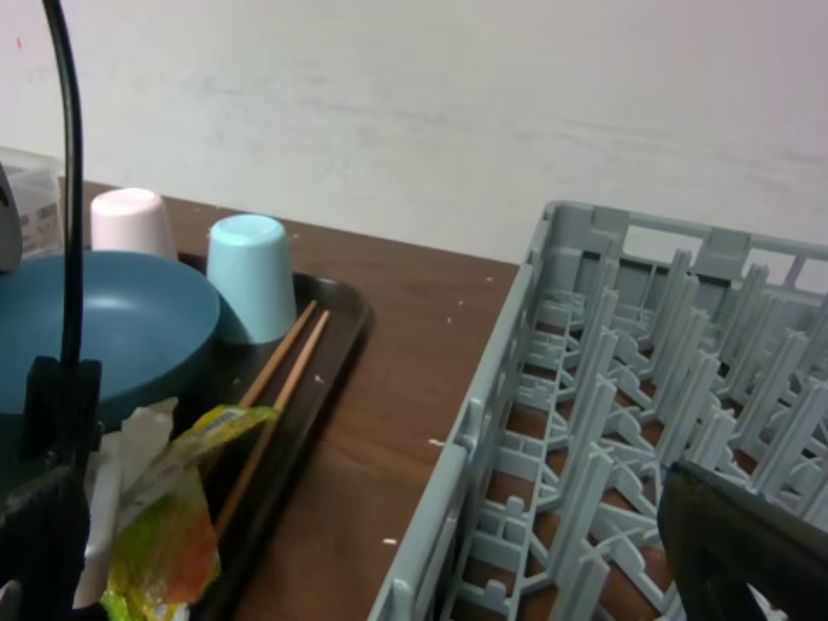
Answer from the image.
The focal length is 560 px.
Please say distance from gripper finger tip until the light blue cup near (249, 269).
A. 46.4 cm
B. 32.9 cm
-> B
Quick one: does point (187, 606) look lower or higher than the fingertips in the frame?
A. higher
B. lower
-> B
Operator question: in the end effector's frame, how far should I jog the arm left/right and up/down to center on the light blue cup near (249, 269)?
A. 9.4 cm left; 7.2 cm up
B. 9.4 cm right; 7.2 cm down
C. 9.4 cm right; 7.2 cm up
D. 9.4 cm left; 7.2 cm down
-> D
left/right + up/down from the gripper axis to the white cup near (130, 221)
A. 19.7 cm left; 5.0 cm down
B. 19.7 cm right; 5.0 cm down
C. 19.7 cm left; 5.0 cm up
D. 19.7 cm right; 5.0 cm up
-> A
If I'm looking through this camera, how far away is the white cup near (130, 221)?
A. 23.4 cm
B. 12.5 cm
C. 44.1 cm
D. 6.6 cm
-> C
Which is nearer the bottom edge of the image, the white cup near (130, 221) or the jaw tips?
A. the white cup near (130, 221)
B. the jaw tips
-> B
